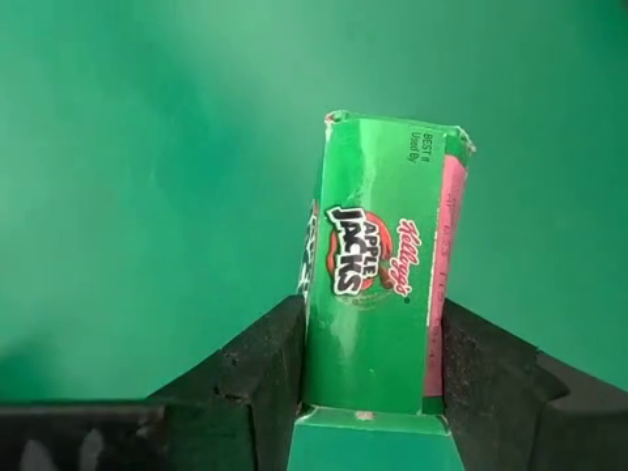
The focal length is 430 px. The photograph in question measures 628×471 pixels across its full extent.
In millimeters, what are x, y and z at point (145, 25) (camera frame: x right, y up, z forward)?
(-120, 150, 307)

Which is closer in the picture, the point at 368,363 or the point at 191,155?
the point at 368,363

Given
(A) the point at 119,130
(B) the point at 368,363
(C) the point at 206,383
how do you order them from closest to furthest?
(C) the point at 206,383
(B) the point at 368,363
(A) the point at 119,130

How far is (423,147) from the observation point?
0.09m

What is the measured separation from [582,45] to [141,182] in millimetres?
314

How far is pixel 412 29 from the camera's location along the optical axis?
0.28 m

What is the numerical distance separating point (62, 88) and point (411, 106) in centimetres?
25.1

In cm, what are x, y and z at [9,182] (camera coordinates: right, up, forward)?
(-22.3, 3.9, 31.6)

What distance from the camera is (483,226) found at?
0.28 metres

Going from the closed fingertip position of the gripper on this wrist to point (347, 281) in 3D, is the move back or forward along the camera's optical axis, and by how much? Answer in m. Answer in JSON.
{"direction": "back", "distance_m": 0.021}

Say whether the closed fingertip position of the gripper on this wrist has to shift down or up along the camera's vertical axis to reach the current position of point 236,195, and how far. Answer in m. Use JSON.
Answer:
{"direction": "up", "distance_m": 0.048}

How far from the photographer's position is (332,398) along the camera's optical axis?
3.41 inches

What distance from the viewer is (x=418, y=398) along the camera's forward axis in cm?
8.6

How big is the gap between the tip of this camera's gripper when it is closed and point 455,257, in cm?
19.0

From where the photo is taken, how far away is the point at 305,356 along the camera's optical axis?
0.09 metres

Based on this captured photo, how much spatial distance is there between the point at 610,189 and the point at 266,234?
0.758ft

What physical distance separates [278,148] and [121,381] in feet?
0.66

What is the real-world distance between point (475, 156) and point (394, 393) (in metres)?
0.23

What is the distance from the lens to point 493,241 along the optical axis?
278 millimetres

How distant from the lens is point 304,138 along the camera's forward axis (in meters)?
0.29

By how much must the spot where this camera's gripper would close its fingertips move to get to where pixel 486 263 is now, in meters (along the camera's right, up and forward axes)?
(0.101, 0.001, 0.170)

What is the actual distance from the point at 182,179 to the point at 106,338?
0.13 metres

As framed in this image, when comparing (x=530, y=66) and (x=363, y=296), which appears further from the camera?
(x=530, y=66)

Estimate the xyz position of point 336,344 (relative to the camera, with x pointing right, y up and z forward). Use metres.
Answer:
(0.005, -0.023, 0.087)

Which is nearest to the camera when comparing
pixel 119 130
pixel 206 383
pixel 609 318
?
pixel 206 383

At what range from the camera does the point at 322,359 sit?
0.09 metres
